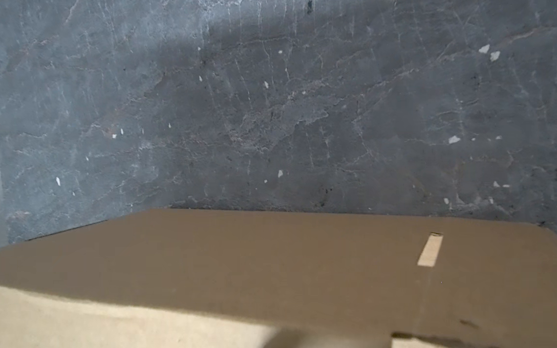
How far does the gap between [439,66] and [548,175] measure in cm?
9.2

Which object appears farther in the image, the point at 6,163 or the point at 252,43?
the point at 6,163

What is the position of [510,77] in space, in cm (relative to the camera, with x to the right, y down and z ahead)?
(14.0, -5.5, 18.2)

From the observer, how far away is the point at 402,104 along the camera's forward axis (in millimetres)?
219

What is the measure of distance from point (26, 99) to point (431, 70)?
19.86 inches

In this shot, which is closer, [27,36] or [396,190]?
[396,190]

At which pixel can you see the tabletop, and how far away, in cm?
[388, 75], 22.3 cm

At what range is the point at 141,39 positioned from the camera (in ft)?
1.168

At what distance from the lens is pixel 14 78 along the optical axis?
1.628ft

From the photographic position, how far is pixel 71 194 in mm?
449

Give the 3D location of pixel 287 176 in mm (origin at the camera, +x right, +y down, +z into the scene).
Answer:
(8, 2, 275)

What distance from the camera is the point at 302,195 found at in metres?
0.269

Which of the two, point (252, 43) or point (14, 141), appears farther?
point (14, 141)

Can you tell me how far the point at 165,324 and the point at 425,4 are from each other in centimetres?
22.0

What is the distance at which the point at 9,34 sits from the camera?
1.615 ft

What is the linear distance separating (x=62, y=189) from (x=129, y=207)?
12.7 cm

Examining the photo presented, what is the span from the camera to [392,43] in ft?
0.723

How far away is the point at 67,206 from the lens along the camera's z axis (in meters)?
0.458
